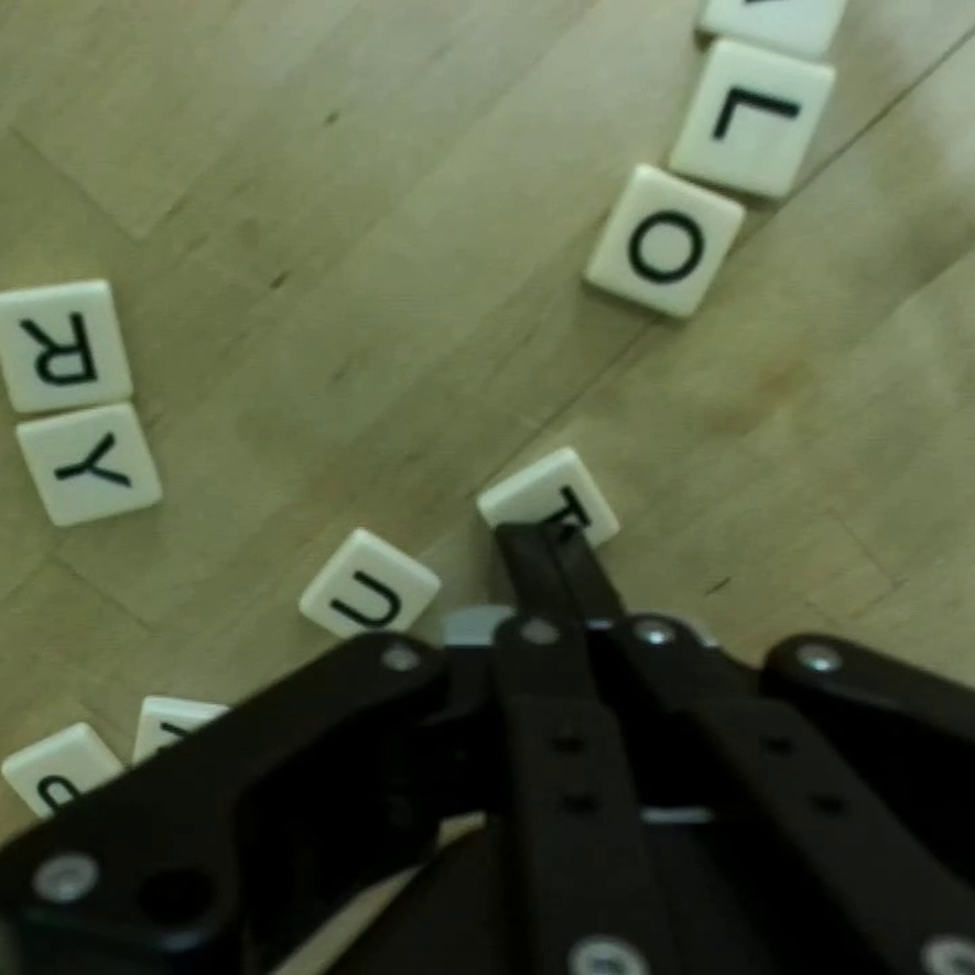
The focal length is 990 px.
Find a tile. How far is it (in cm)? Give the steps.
Pixel: (675, 221)
Opposite edges: (640, 302), (691, 184)
Size in the image = √((691 − 640)² + (302 − 184)²) = 129 px
True size ≈ 1.9 cm
Depth = focal length × true size ÷ size in the image = 990 × 1.9 ÷ 129 = 14.6 cm
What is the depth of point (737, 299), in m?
0.159
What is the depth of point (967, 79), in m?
0.147
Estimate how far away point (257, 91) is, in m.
0.142
